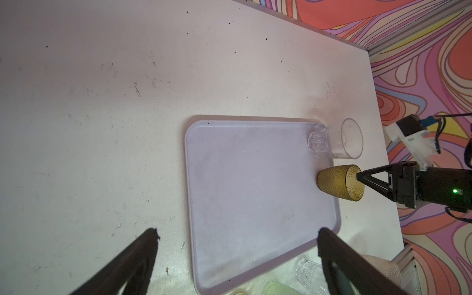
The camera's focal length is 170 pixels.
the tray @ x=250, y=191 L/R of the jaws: right
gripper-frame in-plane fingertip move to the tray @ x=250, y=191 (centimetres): 3 to the right, 13 down
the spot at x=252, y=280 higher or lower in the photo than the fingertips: lower
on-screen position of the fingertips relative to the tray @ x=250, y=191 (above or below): below
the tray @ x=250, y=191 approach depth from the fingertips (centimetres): 19
